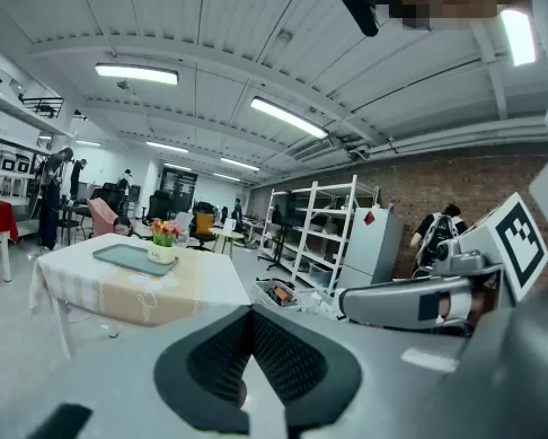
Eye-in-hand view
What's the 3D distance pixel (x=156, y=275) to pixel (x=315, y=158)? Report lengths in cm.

315 cm.

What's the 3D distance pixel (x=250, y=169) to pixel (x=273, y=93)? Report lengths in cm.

266 cm.

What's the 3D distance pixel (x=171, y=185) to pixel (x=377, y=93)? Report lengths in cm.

471 cm.

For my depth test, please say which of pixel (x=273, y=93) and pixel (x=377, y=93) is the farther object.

Pixel (x=273, y=93).

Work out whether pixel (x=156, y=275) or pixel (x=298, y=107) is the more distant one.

Pixel (x=298, y=107).

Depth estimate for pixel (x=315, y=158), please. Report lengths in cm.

310 cm.

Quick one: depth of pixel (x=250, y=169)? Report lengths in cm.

449 cm.

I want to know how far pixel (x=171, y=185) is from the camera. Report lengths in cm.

410 cm.

